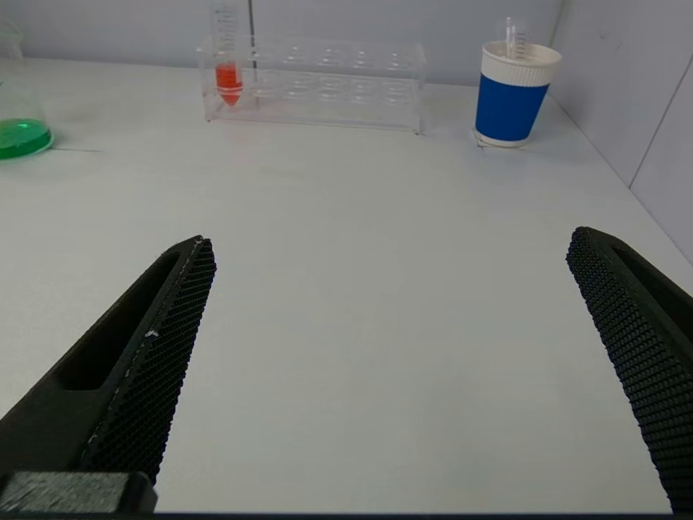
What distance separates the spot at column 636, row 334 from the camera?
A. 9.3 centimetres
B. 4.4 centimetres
A
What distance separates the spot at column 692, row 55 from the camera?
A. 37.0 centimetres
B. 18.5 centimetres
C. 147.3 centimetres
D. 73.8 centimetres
A
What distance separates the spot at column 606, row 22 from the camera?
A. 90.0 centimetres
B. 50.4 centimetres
B
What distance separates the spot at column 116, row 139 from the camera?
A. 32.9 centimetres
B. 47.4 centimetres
B
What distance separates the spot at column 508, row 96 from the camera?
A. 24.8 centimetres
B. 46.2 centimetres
B
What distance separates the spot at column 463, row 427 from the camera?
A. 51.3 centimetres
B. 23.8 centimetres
B
